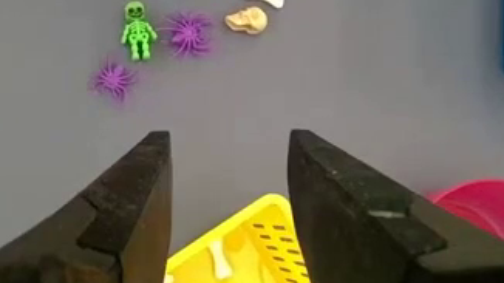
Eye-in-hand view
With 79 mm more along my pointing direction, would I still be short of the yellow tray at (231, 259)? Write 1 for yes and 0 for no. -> 1
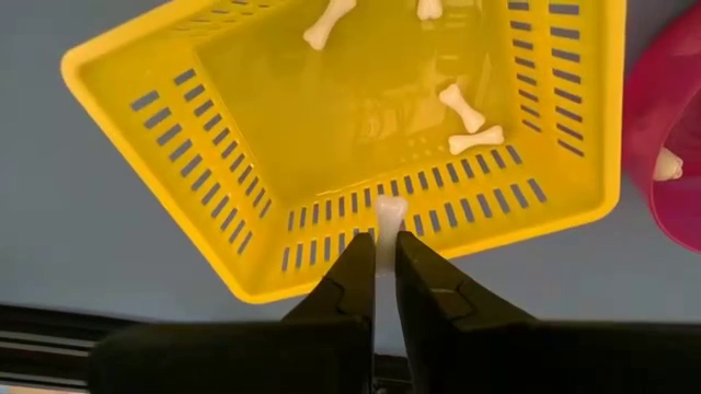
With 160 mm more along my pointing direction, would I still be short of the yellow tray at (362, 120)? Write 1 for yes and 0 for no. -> 0
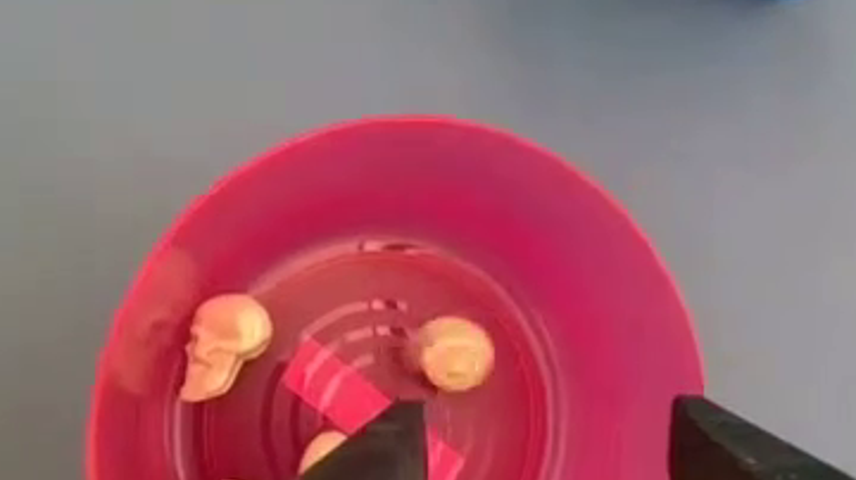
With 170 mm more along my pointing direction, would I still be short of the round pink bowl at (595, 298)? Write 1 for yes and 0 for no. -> 0
